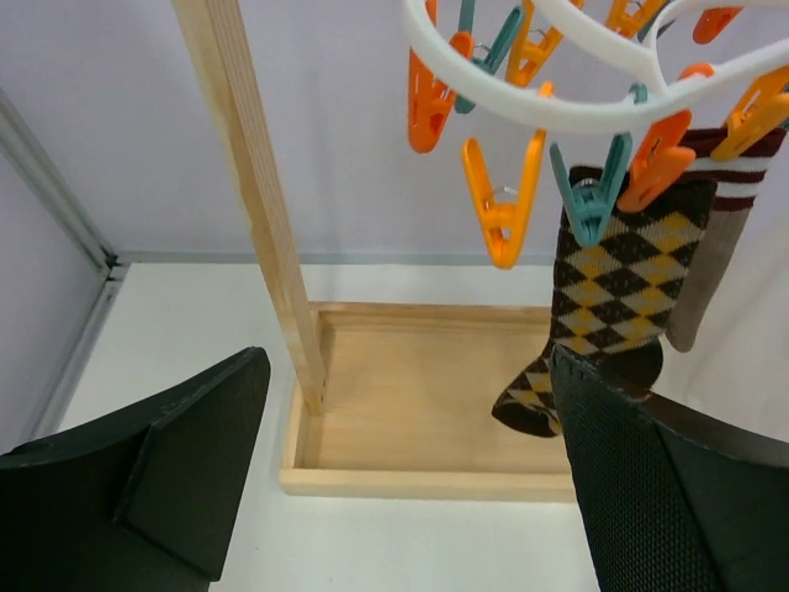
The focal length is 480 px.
1. Assuming x increases rightward, does the sock at pixel column 618, row 286 have a larger x-coordinate than the image's centre pixel?
yes
2. After spinning the image half a turn, is the teal clip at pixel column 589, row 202 on the right-hand side?
no
